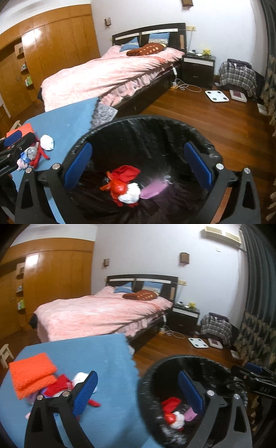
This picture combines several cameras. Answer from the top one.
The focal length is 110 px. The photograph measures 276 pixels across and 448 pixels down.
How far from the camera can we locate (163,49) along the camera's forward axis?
1.578 meters

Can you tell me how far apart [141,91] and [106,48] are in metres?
2.649

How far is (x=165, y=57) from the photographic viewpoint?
1329 mm

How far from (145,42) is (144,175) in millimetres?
2262

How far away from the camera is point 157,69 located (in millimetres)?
1241

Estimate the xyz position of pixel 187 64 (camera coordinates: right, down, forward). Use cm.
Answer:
(73.1, -70.7, 145.4)

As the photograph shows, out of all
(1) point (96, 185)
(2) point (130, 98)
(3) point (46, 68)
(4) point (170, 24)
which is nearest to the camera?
(1) point (96, 185)

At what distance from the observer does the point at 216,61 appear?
1379 millimetres

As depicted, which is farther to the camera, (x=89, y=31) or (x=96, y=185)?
(x=89, y=31)

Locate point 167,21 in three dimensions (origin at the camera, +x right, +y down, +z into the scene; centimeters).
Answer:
(53.2, -164.0, 151.8)

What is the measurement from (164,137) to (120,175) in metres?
0.182

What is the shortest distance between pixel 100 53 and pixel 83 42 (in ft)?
2.287

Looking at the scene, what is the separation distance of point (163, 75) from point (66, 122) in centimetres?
123.3

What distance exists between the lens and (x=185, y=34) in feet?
4.792

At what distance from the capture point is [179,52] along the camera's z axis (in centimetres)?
160.6

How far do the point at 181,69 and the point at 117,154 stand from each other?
166.9cm

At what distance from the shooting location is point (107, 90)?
0.827 m

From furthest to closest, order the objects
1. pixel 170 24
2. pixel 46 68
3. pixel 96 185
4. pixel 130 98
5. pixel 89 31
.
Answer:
1. pixel 89 31
2. pixel 46 68
3. pixel 170 24
4. pixel 130 98
5. pixel 96 185

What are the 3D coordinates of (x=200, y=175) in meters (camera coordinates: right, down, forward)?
(0.050, 0.051, 0.071)

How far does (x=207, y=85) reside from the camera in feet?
4.653

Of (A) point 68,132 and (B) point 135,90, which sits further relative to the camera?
(B) point 135,90

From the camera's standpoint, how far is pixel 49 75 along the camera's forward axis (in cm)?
225.2
